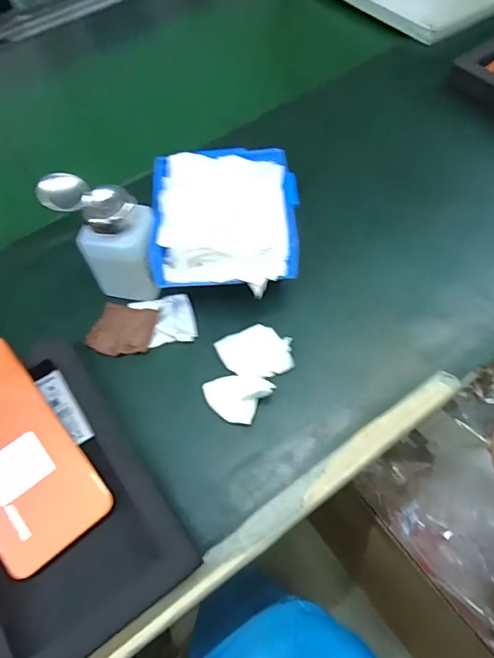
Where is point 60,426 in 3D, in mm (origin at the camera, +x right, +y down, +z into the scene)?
(-143, 75, 339)

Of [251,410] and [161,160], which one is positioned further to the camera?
[161,160]

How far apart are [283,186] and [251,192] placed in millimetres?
30

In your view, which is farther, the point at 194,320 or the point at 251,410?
the point at 194,320

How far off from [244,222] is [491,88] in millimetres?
372

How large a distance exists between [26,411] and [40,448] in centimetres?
3.2

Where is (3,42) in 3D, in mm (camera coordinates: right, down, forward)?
(-393, -462, 712)

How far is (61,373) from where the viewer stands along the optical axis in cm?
36.6

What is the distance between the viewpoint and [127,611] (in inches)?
10.88

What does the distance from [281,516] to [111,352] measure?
19.9cm

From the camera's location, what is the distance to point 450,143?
502mm

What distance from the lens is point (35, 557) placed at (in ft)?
0.99

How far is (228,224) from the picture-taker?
1.267 ft

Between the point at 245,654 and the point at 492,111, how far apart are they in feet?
2.10

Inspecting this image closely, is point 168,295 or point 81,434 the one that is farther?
point 168,295

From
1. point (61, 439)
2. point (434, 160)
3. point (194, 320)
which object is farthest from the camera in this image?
point (434, 160)

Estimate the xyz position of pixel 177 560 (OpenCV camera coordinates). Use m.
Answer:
(-0.045, 0.151, 0.287)

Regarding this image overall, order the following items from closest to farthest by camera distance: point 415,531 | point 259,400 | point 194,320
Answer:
point 259,400 < point 194,320 < point 415,531

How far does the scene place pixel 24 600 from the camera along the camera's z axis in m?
0.29

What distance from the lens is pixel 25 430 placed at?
0.33m

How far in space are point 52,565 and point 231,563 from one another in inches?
4.81

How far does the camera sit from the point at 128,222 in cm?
35.5

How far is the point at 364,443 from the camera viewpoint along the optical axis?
349 millimetres
